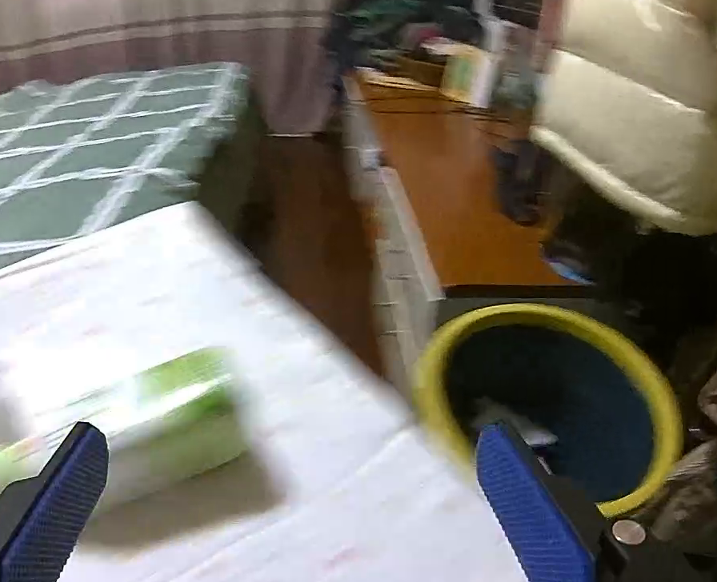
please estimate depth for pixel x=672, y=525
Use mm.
513mm.
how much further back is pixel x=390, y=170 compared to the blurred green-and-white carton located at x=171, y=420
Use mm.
901mm.
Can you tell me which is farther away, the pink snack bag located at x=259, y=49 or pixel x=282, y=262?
I'd need a view that shows the pink snack bag, and this one doesn't.
